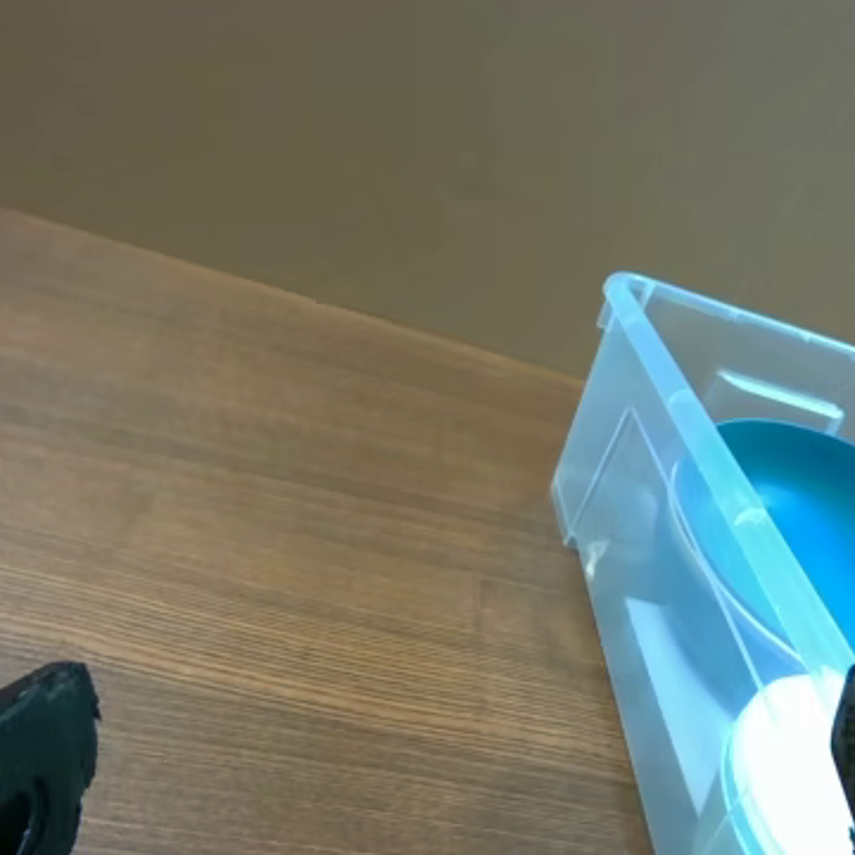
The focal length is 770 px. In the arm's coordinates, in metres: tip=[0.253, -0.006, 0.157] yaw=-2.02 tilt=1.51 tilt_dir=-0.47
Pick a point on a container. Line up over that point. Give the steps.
Container: at (770, 359)
Where the gripper would land: below the picture
Offset right in the picture ≈ 0.212 m
Offset up in the picture ≈ 0.365 m
Picture right, in the arm's axes = (cos(yaw), sin(yaw)) = (cos(-2.02), sin(-2.02)) = (-0.434, -0.901)
Picture up, in the arm's axes = (-sin(yaw), cos(yaw)) = (0.901, -0.434)
Move = offset right × picture right + offset up × picture up = 0.212 × (-0.434, -0.901) + 0.365 × (0.901, -0.434) = (0.237, -0.349) m
Target = tip + move = (0.253, -0.006) + (0.237, -0.349) = (0.490, -0.355) m
Length of the move = √(0.237² + (-0.349)²) = 0.422 m
Lined up before moving (within 0.02 m)? 0.422 ≥ 0.02, so no
